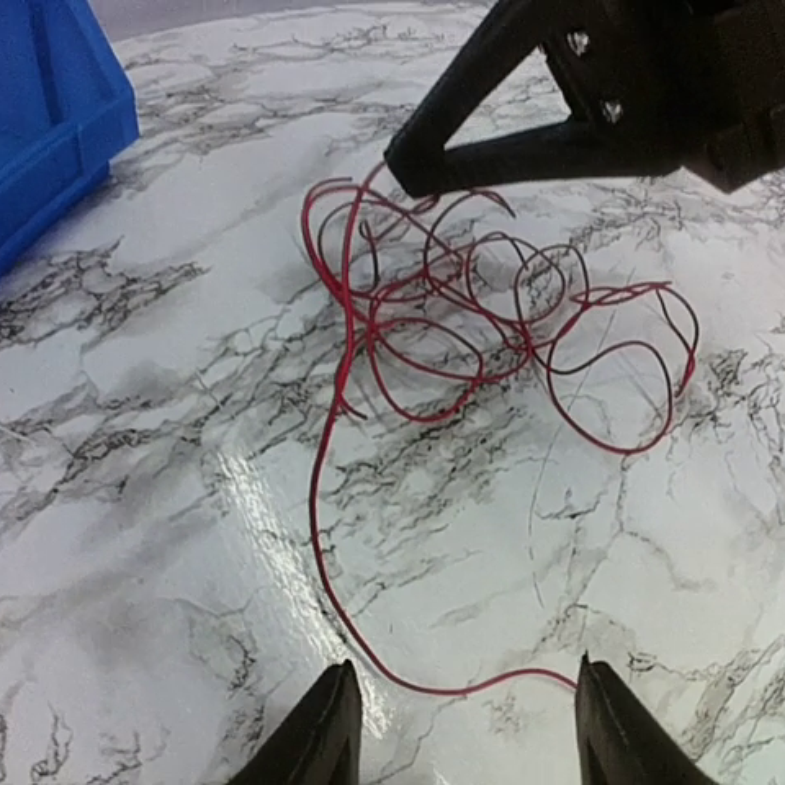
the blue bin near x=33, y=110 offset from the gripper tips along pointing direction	226 millimeters
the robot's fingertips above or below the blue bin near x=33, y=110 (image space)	below
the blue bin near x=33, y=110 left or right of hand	left
